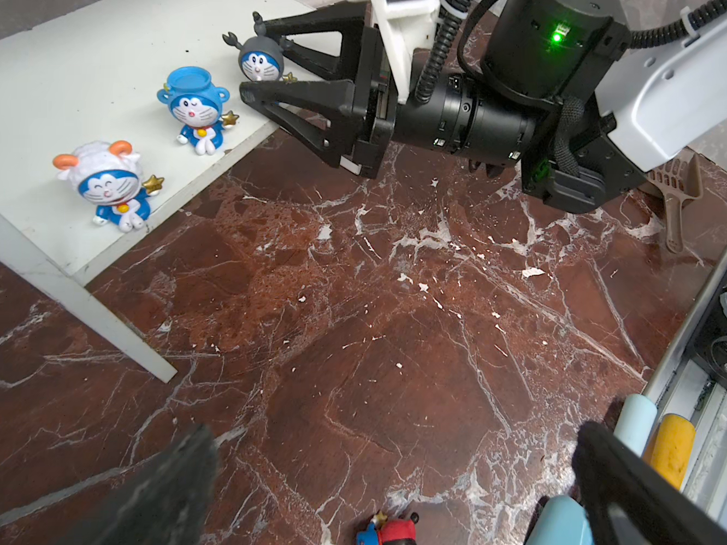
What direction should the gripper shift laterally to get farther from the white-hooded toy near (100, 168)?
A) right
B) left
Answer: A) right
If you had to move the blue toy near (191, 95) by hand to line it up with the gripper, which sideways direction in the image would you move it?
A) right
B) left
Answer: A) right
